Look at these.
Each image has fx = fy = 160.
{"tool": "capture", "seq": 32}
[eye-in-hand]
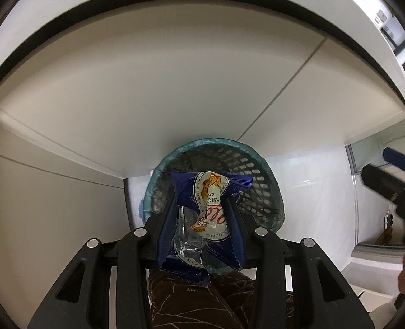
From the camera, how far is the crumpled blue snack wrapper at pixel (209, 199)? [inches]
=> 4.1
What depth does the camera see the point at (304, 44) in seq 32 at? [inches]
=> 4.3
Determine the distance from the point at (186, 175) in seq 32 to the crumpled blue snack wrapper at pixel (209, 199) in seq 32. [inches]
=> 1.3
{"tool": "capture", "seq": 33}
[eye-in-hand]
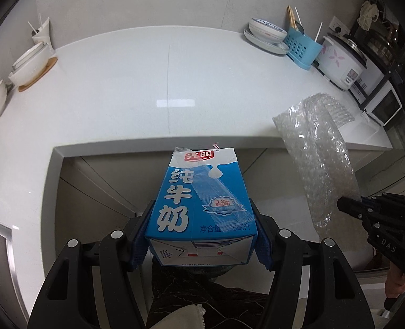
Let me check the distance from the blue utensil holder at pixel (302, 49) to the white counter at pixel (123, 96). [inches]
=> 24.5
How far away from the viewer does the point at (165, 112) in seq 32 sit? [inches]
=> 8.8
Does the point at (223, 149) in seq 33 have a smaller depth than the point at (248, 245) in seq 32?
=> no
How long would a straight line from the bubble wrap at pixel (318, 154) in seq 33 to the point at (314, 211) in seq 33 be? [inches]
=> 2.5
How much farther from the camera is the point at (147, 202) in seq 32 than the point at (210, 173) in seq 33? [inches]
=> 6.8
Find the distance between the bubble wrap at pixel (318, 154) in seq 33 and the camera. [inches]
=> 5.8
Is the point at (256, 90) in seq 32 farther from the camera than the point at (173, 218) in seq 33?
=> yes
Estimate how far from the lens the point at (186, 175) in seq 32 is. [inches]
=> 5.1
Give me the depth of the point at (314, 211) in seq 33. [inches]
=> 5.6
